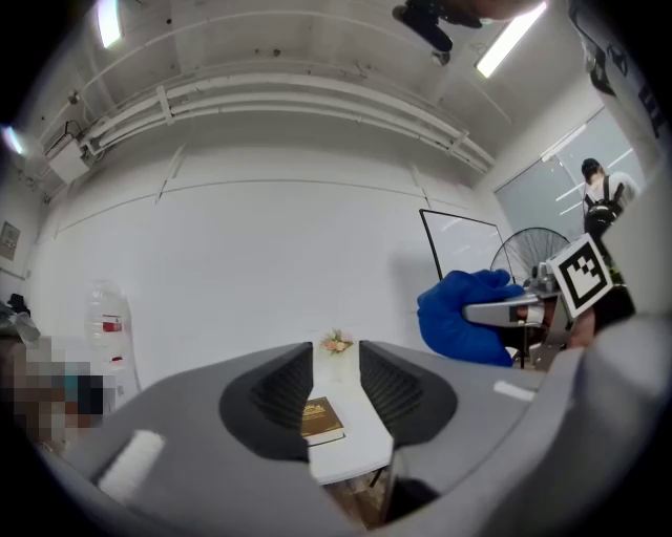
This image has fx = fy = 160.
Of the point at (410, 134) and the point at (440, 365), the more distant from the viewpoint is the point at (410, 134).
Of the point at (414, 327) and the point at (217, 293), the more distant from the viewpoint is the point at (414, 327).
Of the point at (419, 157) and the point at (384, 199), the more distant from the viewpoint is the point at (419, 157).
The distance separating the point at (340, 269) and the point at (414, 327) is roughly 65.8 centimetres.
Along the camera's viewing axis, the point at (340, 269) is 101.2 centimetres out.
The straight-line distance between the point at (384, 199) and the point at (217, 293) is 145.3 centimetres.
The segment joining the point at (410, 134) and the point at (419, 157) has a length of 67.5 centimetres.
